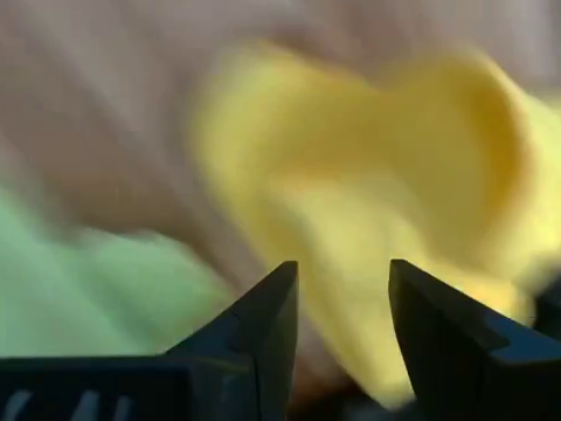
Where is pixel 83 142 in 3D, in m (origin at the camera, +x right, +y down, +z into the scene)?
(-0.082, -0.029, 0.164)

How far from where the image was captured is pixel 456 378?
0.065 m

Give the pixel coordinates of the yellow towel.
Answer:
[400, 186]

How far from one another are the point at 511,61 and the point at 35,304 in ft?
0.840

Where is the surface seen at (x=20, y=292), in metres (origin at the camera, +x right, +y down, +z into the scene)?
(-0.123, 0.039, 0.188)

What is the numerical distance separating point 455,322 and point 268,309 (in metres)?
0.035

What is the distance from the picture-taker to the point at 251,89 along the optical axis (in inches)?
6.42

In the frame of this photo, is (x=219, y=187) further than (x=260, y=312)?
Yes

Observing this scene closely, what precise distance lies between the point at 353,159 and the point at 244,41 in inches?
2.78

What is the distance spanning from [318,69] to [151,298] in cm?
13.8

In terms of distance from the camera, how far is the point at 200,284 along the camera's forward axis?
198 mm

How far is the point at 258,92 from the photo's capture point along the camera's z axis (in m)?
0.164

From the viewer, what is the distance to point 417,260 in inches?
7.34

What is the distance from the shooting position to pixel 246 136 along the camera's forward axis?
17.1 centimetres

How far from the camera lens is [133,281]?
193 mm

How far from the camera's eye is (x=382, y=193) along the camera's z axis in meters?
0.183

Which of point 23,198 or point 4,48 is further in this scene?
point 23,198

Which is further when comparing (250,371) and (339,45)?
(339,45)
